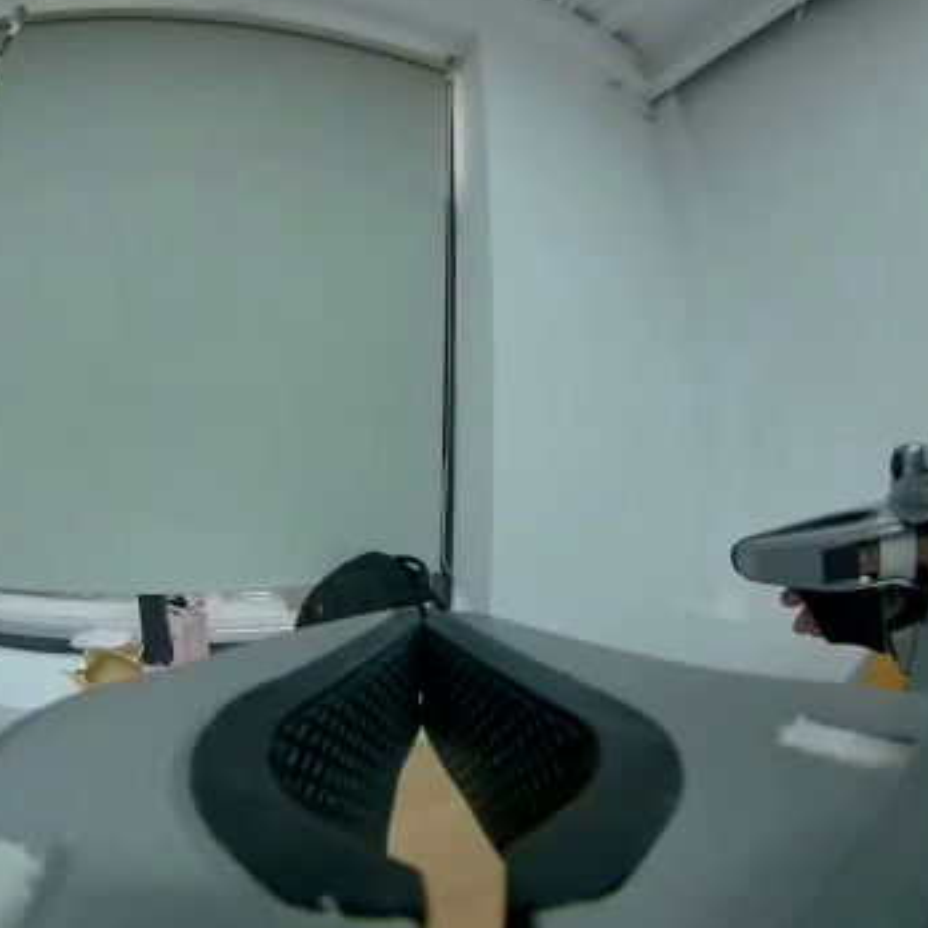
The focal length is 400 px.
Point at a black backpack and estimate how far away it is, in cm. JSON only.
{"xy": [374, 580], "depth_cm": 98.9}
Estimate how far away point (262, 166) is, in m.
1.084
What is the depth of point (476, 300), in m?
1.188
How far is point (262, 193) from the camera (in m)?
1.084
